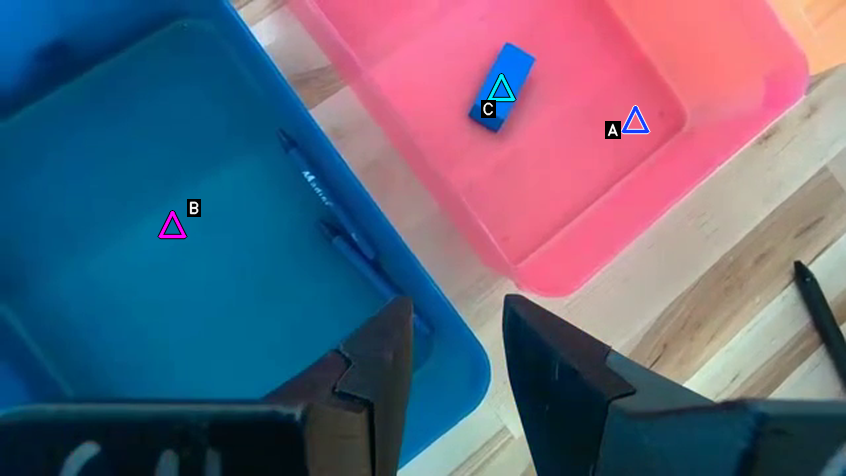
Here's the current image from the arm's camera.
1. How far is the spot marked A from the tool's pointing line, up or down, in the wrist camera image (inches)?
1.4 inches up.
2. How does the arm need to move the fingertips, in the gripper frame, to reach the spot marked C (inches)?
1.3 inches right, 2.2 inches up, 6.5 inches forward.
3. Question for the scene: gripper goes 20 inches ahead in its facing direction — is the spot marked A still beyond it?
No.
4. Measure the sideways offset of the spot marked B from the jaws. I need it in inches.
5.7 inches left.
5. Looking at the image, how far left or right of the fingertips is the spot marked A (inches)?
4.8 inches right.
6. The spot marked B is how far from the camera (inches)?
8.9 inches.
